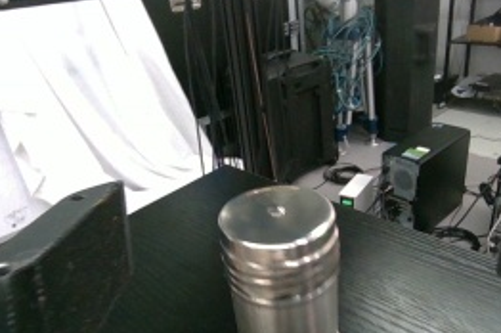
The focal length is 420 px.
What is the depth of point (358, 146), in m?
2.548
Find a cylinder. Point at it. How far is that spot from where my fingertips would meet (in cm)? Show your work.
Where the fingertips would meet: pixel (308, 199), depth ≈ 11.2 cm
Cylinder: pixel (276, 219), depth ≈ 13.9 cm
Forward = object depth − fingertip depth = 13.9 − 11.2 = 2.7 cm
Right of the fingertips ≈ -0.8 cm
Down from the fingertips ≈ 0.8 cm
Total distance = √(forward² + right² + down²) = √(2.7² + (-0.8)² + 0.8²) = 2.9 cm
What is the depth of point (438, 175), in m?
1.626
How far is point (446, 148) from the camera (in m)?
1.603
